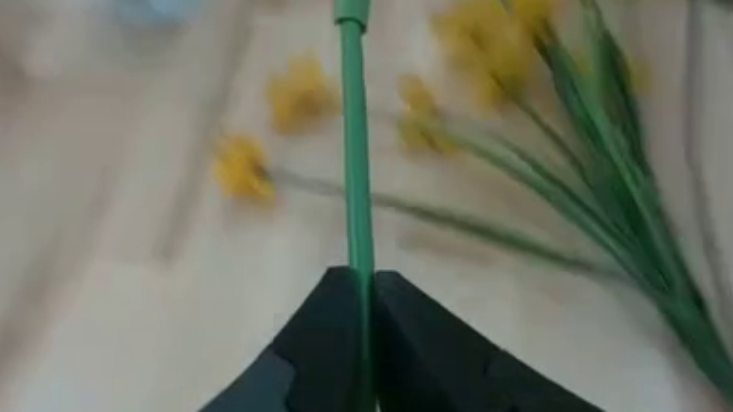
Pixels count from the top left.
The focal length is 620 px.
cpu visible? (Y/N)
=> N
Point to any yellow flowers, then give the depth in cm.
=> (553, 52), 28 cm
If I'm looking through this camera, how far away is the surface at (69, 259), in cm? A rough figure will do.
=> 25
Distance of the surface at (209, 243) from the lens, in cm? A rough figure will do.
=> 25
